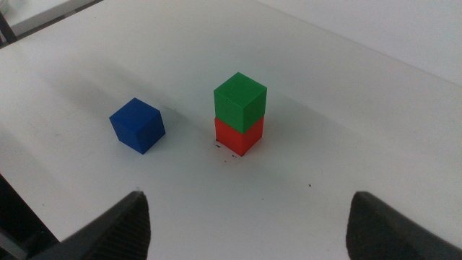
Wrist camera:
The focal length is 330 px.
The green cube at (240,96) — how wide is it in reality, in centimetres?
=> Roughly 7.4 centimetres
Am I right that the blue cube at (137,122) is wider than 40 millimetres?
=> Yes
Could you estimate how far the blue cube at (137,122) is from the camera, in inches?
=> Roughly 17.7 inches
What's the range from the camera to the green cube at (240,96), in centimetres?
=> Roughly 40.7 centimetres
